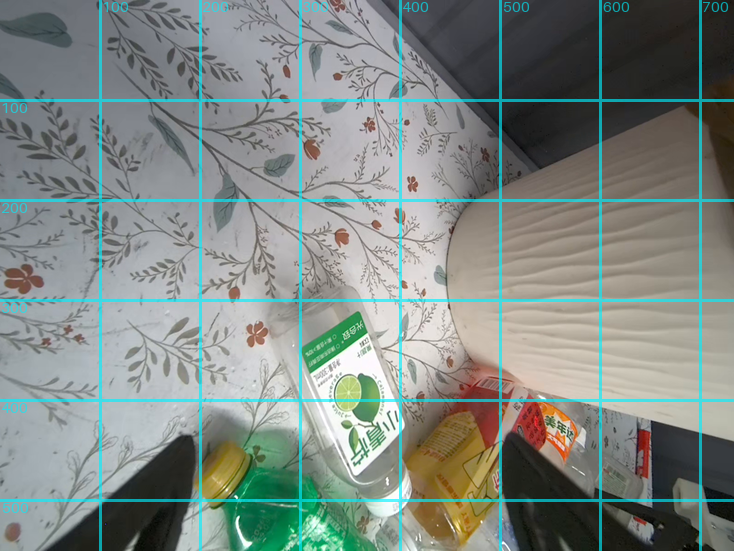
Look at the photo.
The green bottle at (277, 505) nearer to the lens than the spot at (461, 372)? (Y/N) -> Y
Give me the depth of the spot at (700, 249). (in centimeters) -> I'd say 18.5 cm.
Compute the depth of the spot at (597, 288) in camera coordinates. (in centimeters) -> Around 22.8 cm.
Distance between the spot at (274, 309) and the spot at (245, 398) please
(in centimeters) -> Looks like 6.2 cm.
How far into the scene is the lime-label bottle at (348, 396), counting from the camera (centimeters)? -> Roughly 21.6 cm.
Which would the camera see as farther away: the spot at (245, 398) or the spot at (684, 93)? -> The spot at (684, 93).
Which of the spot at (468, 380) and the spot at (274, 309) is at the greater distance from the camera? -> It's the spot at (468, 380).
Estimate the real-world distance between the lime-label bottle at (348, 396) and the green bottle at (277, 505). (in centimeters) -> Around 7.4 cm.
